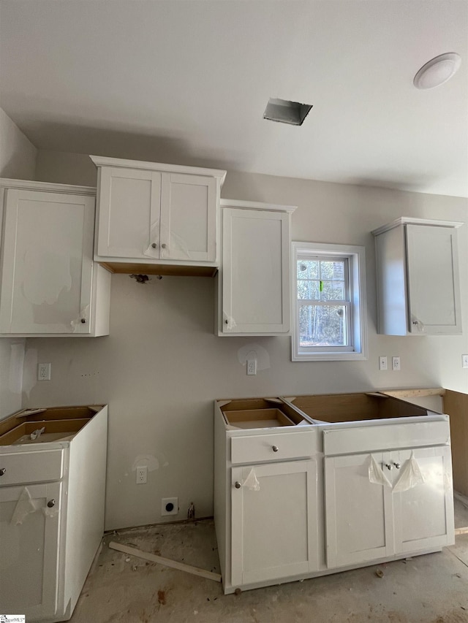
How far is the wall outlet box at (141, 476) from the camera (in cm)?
193.7
